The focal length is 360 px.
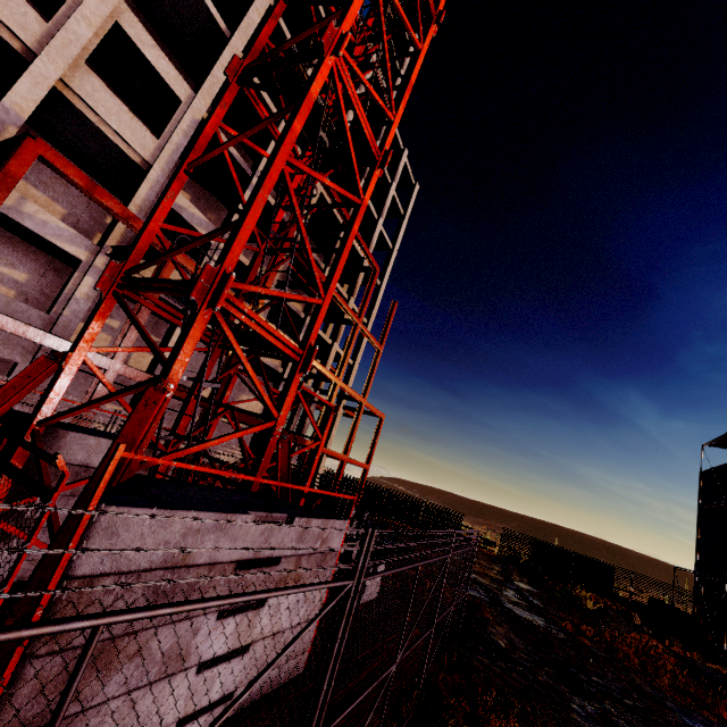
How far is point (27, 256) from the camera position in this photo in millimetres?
14688

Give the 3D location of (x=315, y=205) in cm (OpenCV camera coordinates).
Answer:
(-113, -372, 852)

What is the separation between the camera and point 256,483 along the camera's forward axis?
623 cm

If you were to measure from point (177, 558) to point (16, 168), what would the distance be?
9922mm

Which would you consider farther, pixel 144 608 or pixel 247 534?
pixel 247 534

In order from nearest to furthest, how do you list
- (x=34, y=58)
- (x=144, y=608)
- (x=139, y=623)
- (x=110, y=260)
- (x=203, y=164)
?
1. (x=144, y=608)
2. (x=139, y=623)
3. (x=110, y=260)
4. (x=34, y=58)
5. (x=203, y=164)

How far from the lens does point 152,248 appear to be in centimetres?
1238

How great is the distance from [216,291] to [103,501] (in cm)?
292

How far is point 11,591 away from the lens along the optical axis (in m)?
4.18

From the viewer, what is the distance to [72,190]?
615 inches

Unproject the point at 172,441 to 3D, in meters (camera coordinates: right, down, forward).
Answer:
(-3.85, 1.56, 7.31)

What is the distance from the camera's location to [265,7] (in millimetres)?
17875

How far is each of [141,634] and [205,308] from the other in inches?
139

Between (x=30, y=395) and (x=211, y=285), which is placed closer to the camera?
(x=211, y=285)

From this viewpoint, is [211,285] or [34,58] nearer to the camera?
[211,285]

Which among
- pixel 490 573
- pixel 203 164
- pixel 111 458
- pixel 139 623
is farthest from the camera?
pixel 490 573

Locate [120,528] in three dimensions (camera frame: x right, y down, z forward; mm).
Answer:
(-1912, 1303, 2865)

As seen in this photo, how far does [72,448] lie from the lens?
6.02 metres

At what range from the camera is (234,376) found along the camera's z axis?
36.6 feet

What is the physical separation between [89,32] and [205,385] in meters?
14.8

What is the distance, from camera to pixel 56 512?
14.8 feet

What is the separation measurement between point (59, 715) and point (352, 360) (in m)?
30.1

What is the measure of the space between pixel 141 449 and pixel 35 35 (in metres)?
14.8
